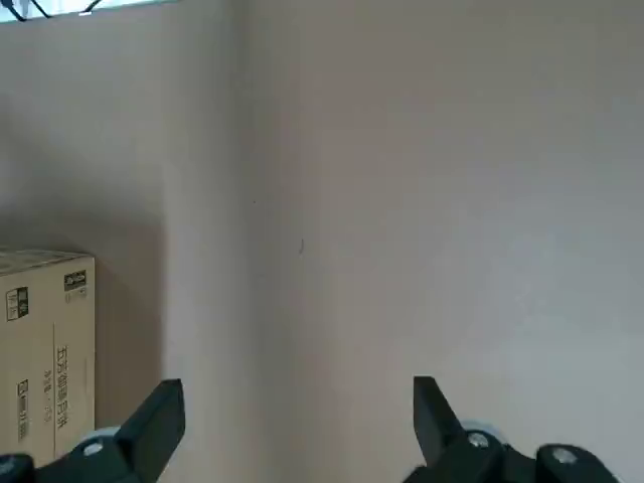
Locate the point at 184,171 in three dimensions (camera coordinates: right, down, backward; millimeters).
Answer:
(-210, -109, -589)

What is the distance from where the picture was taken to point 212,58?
1.869 feet

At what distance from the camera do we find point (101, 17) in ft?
1.88

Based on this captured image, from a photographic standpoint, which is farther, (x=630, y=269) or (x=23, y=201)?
(x=23, y=201)

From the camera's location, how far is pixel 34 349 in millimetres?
499

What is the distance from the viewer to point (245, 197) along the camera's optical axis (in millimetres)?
589

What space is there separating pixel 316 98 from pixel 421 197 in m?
0.21

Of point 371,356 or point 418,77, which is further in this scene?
point 371,356

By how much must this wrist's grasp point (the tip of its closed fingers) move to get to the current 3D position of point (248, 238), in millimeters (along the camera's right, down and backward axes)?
(-106, -61, -440)

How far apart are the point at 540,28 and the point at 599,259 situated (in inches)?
13.44

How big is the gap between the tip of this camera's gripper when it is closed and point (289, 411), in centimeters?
51.5

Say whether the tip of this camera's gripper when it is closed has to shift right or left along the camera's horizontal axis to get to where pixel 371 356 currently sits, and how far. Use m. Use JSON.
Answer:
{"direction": "right", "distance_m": 0.084}

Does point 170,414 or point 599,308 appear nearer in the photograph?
point 170,414

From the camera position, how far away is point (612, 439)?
1.947 feet

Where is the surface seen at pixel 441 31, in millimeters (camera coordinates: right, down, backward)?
(168, -301, -550)

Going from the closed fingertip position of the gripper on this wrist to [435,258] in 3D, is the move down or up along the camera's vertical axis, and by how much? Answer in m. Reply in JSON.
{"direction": "up", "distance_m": 0.032}

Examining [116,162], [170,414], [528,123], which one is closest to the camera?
[170,414]

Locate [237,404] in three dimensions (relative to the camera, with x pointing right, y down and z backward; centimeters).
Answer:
(-13.7, 25.9, -62.5)

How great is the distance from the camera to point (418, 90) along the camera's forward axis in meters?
0.56

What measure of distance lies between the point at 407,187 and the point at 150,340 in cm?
46.8

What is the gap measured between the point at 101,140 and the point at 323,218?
36.0 cm

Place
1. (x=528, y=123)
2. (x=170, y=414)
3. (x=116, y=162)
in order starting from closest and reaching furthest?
1. (x=170, y=414)
2. (x=528, y=123)
3. (x=116, y=162)

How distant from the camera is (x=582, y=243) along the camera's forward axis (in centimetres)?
56.8

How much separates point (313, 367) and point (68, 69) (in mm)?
587

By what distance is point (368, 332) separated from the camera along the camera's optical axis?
600mm

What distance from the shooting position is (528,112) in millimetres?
555

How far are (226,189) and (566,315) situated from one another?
54.4 cm
